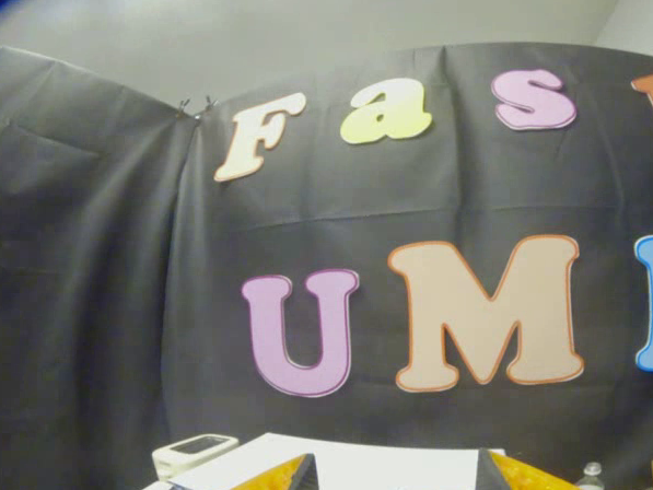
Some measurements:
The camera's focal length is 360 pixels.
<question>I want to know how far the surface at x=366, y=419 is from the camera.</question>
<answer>I'd estimate 59.3 cm.</answer>
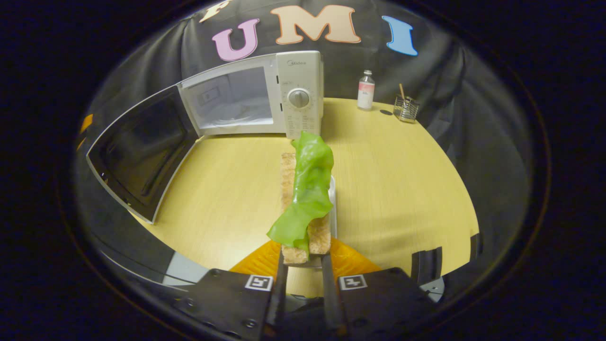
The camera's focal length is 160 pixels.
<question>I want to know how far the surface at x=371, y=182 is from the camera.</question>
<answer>I'd estimate 28.4 cm.</answer>
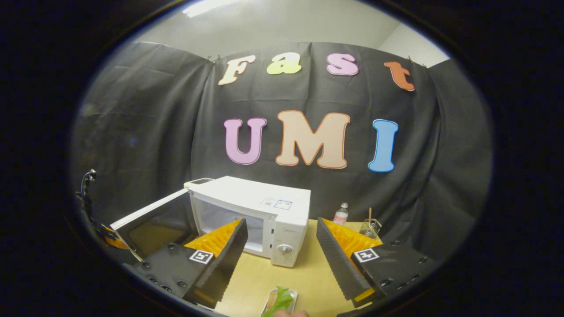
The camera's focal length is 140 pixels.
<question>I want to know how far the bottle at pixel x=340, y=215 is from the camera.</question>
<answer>I'd estimate 54.8 cm.</answer>
